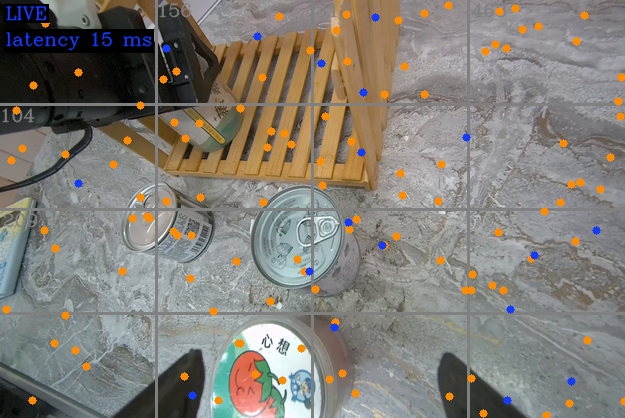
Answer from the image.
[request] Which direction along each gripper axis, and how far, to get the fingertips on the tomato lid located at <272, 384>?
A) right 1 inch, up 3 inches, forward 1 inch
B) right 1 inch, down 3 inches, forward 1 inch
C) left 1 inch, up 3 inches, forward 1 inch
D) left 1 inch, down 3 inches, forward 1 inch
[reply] D) left 1 inch, down 3 inches, forward 1 inch
